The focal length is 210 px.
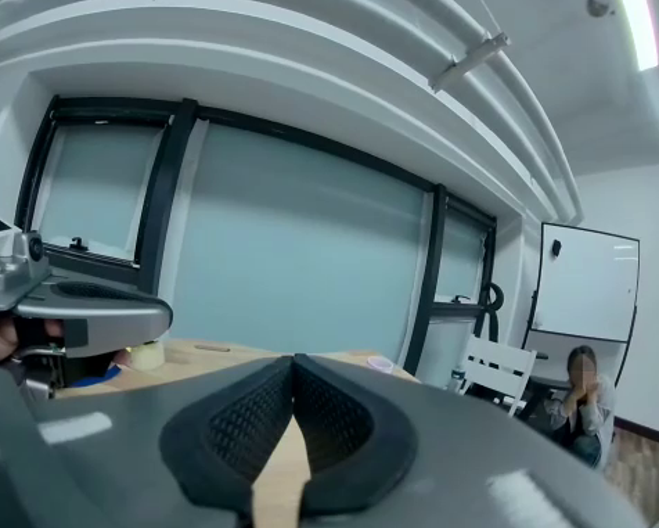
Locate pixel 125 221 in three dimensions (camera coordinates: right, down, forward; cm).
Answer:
(-98.2, -20.3, 70.8)

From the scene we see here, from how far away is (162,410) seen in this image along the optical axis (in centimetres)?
4.4

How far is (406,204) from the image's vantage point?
1.407 m

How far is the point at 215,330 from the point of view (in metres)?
0.963

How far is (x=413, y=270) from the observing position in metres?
1.477

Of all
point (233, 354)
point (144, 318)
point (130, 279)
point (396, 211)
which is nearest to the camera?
point (144, 318)

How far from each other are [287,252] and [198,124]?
0.838 m

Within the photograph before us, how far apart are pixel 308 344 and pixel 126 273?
3.390 feet

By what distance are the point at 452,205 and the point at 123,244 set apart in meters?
2.133

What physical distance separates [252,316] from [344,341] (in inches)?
23.43

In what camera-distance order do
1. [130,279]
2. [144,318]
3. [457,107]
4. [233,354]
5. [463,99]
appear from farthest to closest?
[457,107], [463,99], [130,279], [233,354], [144,318]

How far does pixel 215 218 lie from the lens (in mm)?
916

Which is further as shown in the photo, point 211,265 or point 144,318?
point 211,265

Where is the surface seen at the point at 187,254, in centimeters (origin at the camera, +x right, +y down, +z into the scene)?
(-69.4, -4.2, 87.7)

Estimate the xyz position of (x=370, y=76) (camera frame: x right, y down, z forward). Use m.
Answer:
(0.233, -0.888, 0.799)

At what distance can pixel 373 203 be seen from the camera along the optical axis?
1290 millimetres

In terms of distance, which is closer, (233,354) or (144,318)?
(144,318)

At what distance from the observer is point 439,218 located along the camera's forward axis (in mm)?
1416

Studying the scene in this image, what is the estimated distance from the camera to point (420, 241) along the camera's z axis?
1.477 m

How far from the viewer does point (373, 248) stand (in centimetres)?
131.4

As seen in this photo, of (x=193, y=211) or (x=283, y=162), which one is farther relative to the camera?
(x=283, y=162)

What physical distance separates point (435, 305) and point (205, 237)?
5.253 feet

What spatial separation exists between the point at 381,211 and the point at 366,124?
0.559 metres
